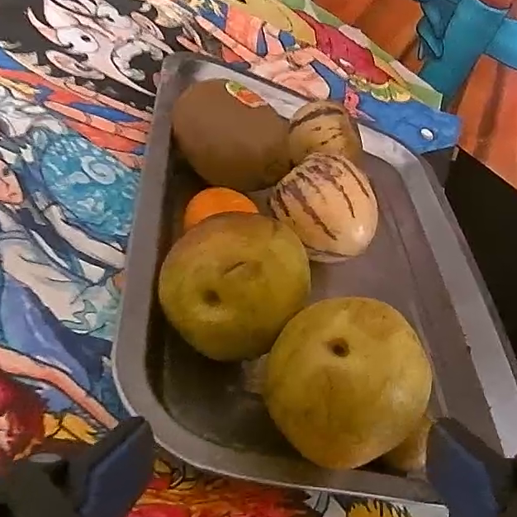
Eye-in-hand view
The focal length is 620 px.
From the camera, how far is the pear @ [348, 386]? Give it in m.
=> The pear @ [348, 386] sits about 0.169 metres away.
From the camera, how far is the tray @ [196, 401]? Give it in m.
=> The tray @ [196, 401] sits about 0.198 metres away.
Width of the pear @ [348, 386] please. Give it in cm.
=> About 5.0 centimetres, judging by the image.
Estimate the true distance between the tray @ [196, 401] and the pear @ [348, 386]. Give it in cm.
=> Best guess: 5.6 centimetres.
